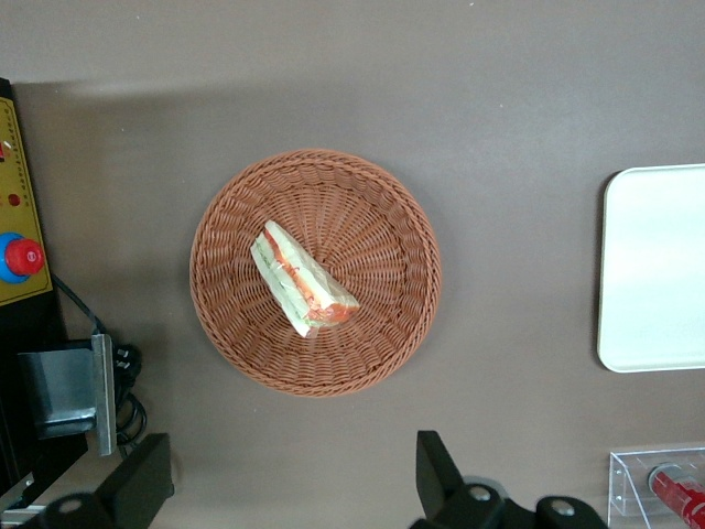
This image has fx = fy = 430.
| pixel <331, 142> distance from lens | 522mm |
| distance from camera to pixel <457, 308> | 559mm |
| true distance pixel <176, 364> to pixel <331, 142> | 357mm |
